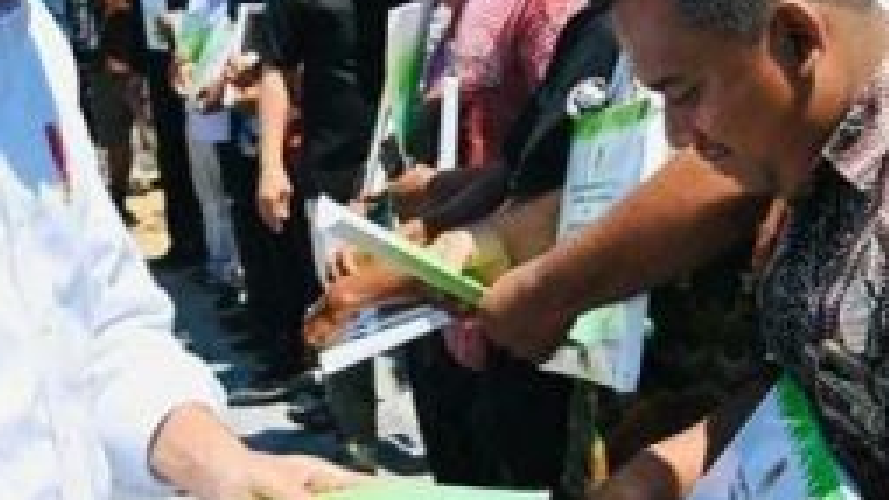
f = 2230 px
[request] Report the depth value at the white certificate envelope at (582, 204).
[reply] 2.08 m from the camera.
